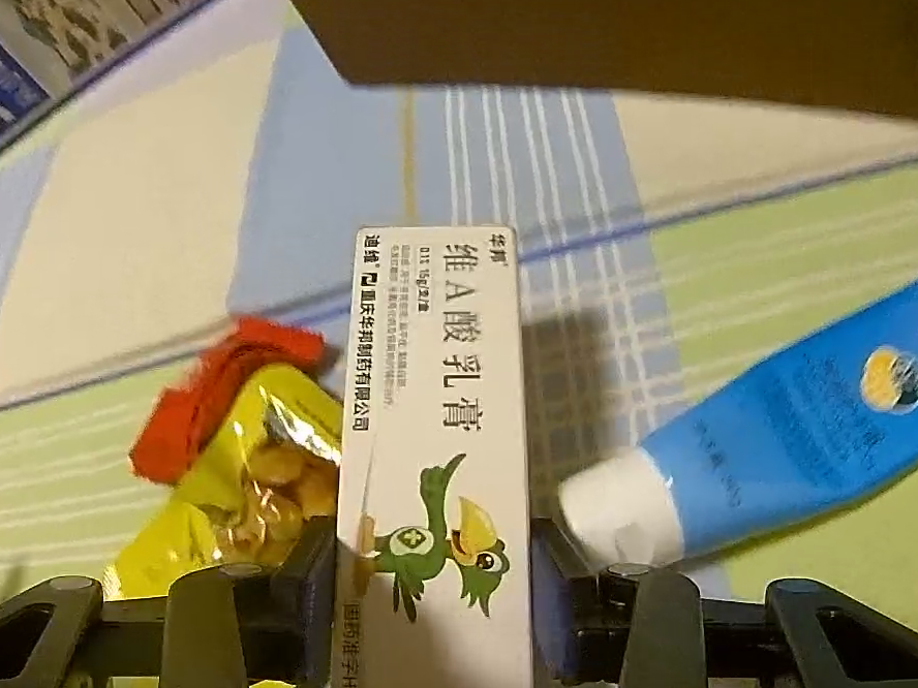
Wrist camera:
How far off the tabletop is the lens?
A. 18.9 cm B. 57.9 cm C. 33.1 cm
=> A
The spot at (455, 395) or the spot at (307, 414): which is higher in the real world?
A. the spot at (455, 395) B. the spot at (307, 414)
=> A
